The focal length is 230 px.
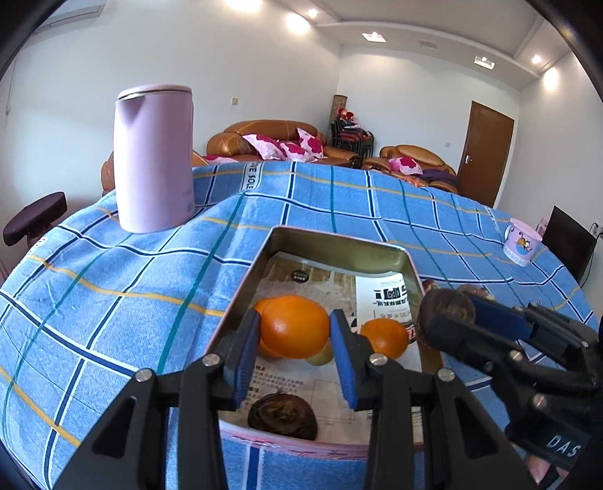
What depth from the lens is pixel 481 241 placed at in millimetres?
391

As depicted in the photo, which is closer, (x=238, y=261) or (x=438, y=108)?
(x=238, y=261)

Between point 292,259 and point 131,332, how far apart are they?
18.5 centimetres

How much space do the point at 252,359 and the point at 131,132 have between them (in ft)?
1.018

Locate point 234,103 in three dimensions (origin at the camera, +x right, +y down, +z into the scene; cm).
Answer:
(-70.3, -182.1, 220.0)

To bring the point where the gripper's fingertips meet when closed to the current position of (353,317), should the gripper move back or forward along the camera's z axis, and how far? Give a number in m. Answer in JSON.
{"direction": "forward", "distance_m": 0.075}

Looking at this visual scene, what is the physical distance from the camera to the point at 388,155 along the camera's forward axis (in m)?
3.349

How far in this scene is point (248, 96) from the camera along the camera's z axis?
2299 millimetres

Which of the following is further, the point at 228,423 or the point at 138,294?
the point at 138,294

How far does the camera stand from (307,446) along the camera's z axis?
8.2cm

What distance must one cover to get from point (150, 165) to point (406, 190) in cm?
47.1

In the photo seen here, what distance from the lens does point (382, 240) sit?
33.3 centimetres

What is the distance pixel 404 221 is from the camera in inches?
15.60

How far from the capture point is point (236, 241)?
0.953 ft

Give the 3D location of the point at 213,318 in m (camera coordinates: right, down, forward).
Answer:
(-0.071, 0.052, 0.186)

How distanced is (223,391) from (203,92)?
8.770 feet

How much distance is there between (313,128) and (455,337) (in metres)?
3.762

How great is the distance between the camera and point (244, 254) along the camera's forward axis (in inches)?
10.58

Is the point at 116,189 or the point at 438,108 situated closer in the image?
the point at 116,189

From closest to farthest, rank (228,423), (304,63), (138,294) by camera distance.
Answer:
(228,423)
(138,294)
(304,63)

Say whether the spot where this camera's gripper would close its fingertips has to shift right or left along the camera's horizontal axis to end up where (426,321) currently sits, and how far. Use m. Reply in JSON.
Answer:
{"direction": "right", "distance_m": 0.068}

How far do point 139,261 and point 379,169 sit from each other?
3.380m

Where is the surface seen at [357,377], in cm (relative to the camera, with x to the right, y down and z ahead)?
(2.2, 4.1, 7.1)

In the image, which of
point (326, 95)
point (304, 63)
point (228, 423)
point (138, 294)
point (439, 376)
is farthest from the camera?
point (326, 95)

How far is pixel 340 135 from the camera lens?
11.686 ft

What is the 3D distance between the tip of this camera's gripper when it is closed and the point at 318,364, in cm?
5.7

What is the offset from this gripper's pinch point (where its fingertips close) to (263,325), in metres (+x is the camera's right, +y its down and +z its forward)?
(-0.016, 0.000, -0.017)
